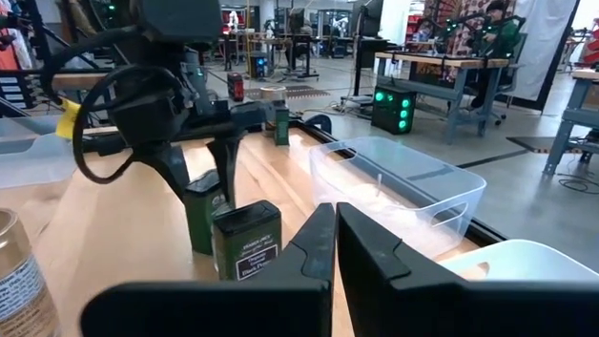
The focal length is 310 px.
Q: what depth is the surface at (584,141) at
A: 263cm
Q: Is it the case that the surface at (580,260) lies farther from the camera than the surface at (419,244)?
A: Yes
Q: Between the surface at (497,217) and the surface at (468,60), which is nearer the lens?
A: The surface at (497,217)
Q: How far off is the surface at (497,217) from the surface at (419,244)?
A: 211cm
